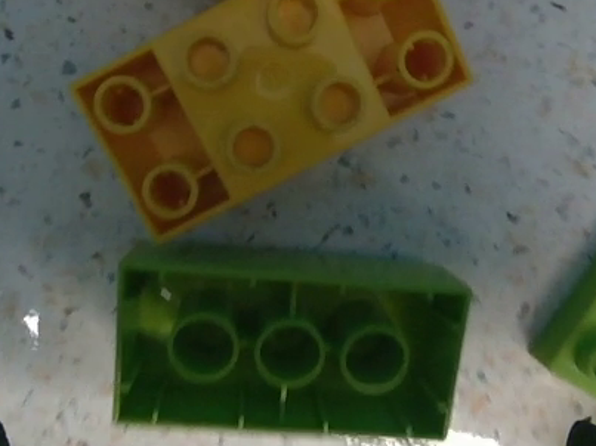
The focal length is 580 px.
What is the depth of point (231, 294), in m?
0.112
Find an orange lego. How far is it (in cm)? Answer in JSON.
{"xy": [305, 65], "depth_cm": 9.7}
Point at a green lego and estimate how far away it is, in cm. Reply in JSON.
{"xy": [240, 338], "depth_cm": 10.8}
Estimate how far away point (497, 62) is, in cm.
11.8
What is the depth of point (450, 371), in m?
0.108
